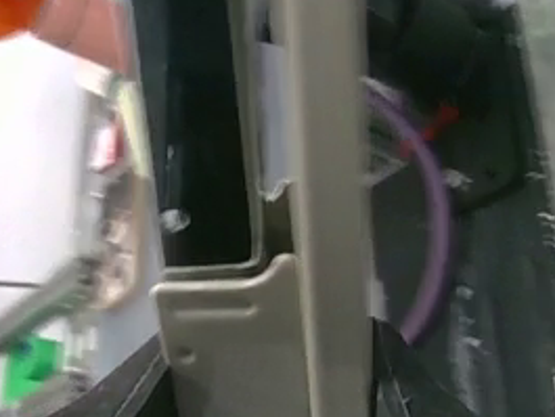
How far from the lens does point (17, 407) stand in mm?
881

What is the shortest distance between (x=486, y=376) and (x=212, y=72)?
35.3 centimetres

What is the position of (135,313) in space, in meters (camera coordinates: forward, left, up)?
(0.747, 0.128, -0.095)

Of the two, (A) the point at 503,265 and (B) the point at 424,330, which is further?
(B) the point at 424,330

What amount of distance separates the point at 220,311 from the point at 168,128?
0.026m

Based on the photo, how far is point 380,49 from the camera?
432mm

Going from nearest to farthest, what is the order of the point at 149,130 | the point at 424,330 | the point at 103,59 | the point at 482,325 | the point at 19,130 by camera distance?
the point at 149,130 < the point at 482,325 < the point at 424,330 < the point at 103,59 < the point at 19,130

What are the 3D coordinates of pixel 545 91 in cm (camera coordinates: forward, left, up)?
(44.4, -14.5, 6.3)

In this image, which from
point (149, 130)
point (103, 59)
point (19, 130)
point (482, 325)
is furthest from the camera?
point (19, 130)

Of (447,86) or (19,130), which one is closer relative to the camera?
(447,86)

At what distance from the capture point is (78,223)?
0.889 meters

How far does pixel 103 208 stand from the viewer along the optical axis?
844 millimetres

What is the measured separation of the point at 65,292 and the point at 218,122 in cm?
76.6

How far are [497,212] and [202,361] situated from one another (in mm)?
353

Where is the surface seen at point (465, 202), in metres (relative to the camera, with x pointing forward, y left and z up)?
(0.458, -0.105, 0.003)

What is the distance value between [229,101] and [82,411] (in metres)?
0.041

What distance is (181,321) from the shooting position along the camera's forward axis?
0.113 m

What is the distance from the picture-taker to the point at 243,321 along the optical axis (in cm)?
11.2

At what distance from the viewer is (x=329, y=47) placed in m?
0.088

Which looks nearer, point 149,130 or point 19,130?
point 149,130

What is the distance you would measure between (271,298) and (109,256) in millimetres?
710

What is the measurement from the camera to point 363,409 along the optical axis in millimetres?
113

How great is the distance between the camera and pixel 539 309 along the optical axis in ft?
1.326
